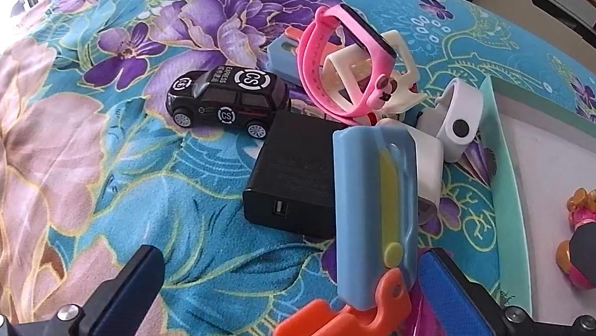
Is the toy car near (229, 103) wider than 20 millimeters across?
Yes.
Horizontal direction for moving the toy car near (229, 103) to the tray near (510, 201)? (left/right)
Right.
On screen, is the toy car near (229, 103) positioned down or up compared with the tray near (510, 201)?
Up.
